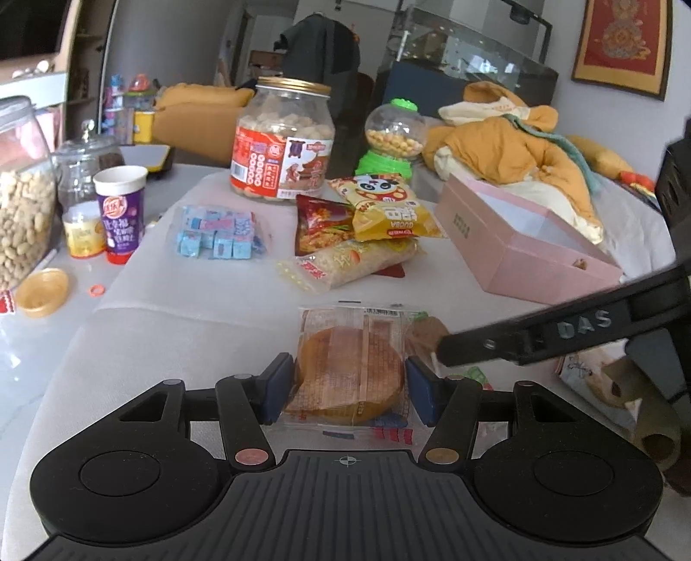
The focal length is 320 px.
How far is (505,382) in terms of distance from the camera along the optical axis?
0.194 m

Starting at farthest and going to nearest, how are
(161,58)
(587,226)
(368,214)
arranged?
(161,58) > (587,226) > (368,214)

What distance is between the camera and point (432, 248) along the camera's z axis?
0.348 m

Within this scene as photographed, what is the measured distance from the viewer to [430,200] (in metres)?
1.097

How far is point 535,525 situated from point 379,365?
0.326 feet

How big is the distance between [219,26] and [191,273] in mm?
4975

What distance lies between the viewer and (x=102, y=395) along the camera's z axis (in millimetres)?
117

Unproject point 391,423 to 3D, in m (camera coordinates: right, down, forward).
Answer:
(0.018, 0.057, 0.124)

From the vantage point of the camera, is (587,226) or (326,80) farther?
(326,80)

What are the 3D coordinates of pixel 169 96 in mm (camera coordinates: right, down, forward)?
(-843, -897, 1174)

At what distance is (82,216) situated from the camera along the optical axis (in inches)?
13.42

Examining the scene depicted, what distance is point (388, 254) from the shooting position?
0.264m

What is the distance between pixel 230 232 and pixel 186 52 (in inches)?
162.92

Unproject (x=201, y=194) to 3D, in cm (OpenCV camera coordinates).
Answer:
(-16.7, -10.3, 33.4)

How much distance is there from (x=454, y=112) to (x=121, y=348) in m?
1.398

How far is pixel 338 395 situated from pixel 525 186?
1002 millimetres

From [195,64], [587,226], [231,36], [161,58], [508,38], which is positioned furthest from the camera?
[231,36]

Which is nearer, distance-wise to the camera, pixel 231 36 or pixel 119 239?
pixel 119 239

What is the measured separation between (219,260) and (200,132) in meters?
1.407

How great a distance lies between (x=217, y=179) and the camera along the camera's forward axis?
0.385 meters

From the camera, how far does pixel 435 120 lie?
1304 millimetres

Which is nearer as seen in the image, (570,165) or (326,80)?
(570,165)

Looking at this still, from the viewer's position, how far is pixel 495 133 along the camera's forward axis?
97.5cm
